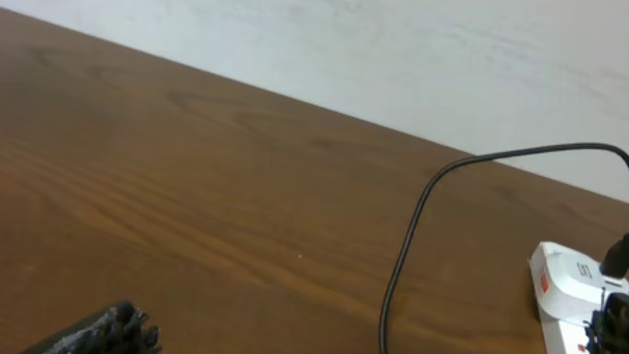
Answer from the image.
From the lens, the surface at (303, 133) is about fifty-five centimetres away.
Of the surface at (17, 201) and the surface at (509, 141), nearest the camera position is the surface at (17, 201).
Between the surface at (505, 46) and the surface at (380, 337), the one lying at greater depth is the surface at (505, 46).
